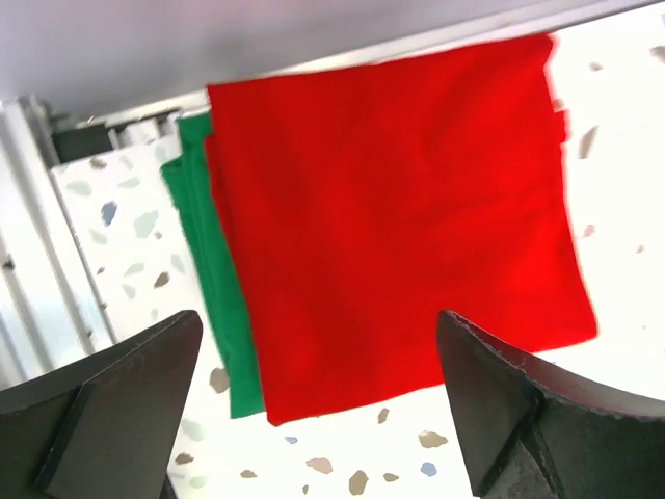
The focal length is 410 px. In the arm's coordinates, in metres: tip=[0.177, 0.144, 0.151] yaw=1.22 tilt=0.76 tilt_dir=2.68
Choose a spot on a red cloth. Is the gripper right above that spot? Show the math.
Red cloth: at (389, 194)
Where the gripper would land: (305, 275)
Gap right in the picture ≈ 0.054 m
Gap up in the picture ≈ 0.052 m
Picture right, in the arm's axes = (cos(yaw), sin(yaw)) = (cos(1.22), sin(1.22)) = (0.344, 0.939)
Picture up, in the arm's axes = (-sin(yaw), cos(yaw)) = (-0.939, 0.344)
Move = gap right × picture right + gap up × picture up = 0.054 × (0.344, 0.939) + 0.052 × (-0.939, 0.344) = (-0.030, 0.069) m
Goal = tip + move = (0.177, 0.144) + (-0.030, 0.069) = (0.147, 0.213) m
Length of the move = √((-0.030)² + 0.069²) = 0.075 m
Lined up (within 0.02 m)? 0.075 ≥ 0.02, so no
